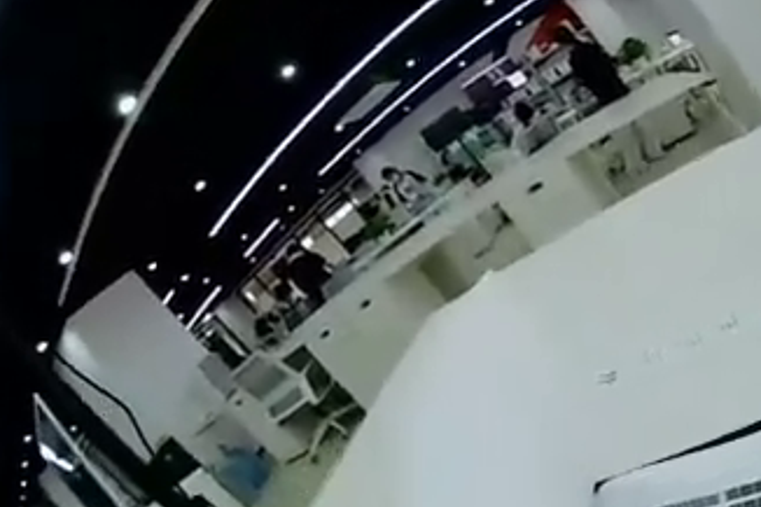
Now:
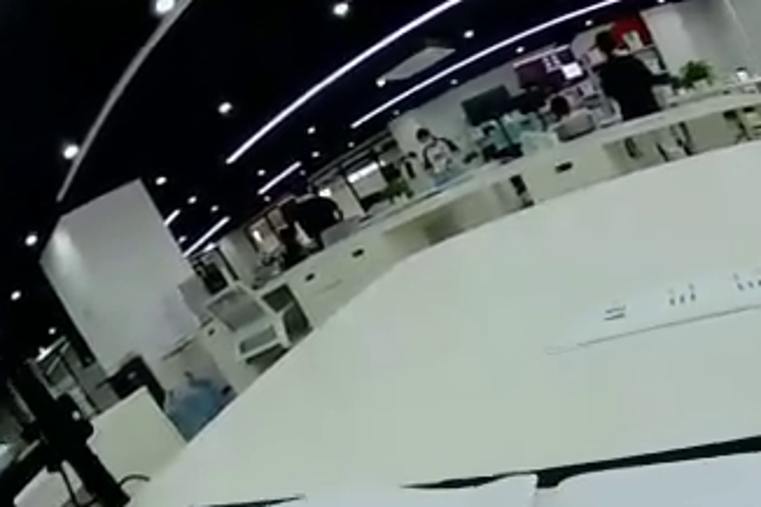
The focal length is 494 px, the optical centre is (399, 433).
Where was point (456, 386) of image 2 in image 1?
[525, 441]
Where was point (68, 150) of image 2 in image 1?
[63, 257]
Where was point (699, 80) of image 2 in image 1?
[637, 58]
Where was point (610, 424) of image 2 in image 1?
[620, 453]
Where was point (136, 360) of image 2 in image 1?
[170, 442]
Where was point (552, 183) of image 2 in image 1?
[529, 207]
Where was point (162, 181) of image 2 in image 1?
[153, 266]
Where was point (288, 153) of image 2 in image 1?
[265, 212]
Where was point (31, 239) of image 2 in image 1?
[42, 346]
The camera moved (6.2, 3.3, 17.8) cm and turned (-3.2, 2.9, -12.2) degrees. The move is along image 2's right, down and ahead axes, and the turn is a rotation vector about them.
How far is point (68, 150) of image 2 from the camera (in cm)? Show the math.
In image 1: (63, 257)
Lens distortion: too large to triangulate
Estimated depth ≈ 285.6 cm
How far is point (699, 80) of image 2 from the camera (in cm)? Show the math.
In image 1: (637, 58)
Lens distortion: too large to triangulate
Estimated depth ≈ 323.4 cm
